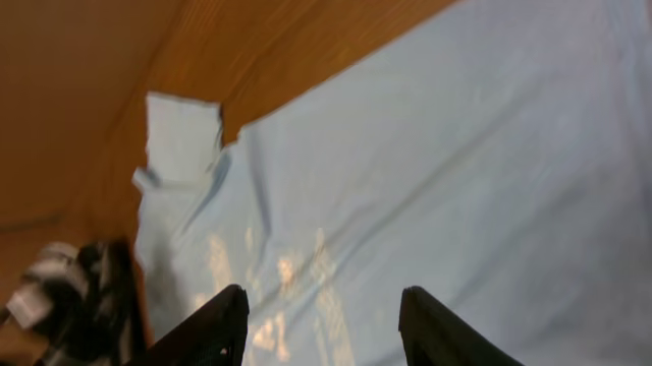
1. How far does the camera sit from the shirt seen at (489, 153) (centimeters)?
about 22.7 centimeters
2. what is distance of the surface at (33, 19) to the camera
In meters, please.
about 0.392 meters
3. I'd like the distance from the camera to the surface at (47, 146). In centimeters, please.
about 61.1 centimeters
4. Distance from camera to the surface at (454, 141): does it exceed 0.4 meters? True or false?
false
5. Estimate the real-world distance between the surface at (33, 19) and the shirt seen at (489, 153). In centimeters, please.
about 52.0 centimeters
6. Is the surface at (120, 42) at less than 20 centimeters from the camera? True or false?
false
